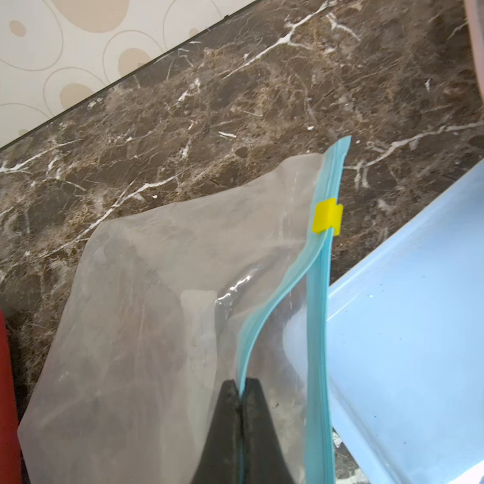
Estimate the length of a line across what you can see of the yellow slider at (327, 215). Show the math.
Physical span: about 1.4 cm
Edge pixels: (326, 230), (330, 198)
Span in pixels = sqrt((330 - 326)^2 + (230 - 198)^2) = 32 px
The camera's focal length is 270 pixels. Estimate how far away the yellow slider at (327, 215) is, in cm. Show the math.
Depth = focal length * physical span / span in pixels = 270 * 1.4 / 32 = 11.8 cm
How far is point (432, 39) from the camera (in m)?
0.326
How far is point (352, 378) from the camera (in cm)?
23.2
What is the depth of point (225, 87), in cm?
37.7
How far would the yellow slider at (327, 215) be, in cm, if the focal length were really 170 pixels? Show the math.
Depth = focal length * physical span / span in pixels = 170 * 1.4 / 32 = 7.4 cm
